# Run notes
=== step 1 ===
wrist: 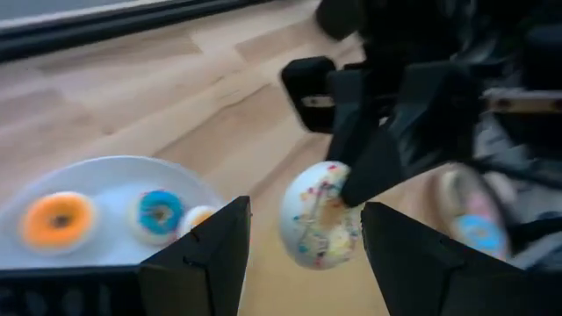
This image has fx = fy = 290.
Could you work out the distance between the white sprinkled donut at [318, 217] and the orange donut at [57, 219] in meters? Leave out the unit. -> 0.209
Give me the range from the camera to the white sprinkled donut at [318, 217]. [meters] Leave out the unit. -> 0.118
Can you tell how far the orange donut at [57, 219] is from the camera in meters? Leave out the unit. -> 0.213
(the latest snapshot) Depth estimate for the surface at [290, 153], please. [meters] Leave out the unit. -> 0.394
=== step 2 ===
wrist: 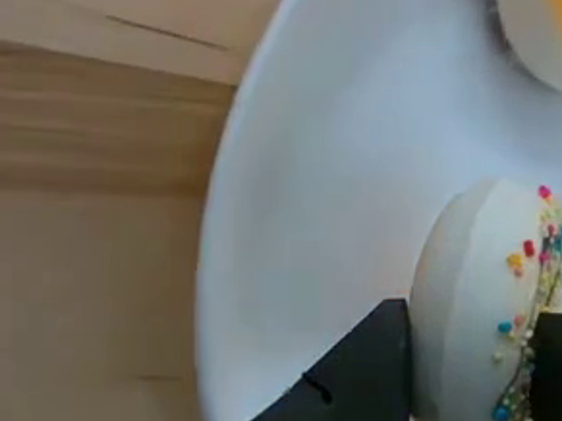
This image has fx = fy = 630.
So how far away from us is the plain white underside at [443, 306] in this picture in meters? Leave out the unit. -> 0.088
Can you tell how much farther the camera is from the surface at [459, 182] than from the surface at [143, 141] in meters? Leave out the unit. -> 0.025
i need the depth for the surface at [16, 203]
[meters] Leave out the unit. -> 0.106
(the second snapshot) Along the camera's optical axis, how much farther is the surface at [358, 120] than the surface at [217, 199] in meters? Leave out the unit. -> 0.031
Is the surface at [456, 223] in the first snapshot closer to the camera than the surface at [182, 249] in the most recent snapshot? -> No
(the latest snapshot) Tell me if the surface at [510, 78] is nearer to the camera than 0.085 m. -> No
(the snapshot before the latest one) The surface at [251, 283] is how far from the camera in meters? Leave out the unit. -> 0.295
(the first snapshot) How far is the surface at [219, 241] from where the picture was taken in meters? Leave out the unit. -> 0.069
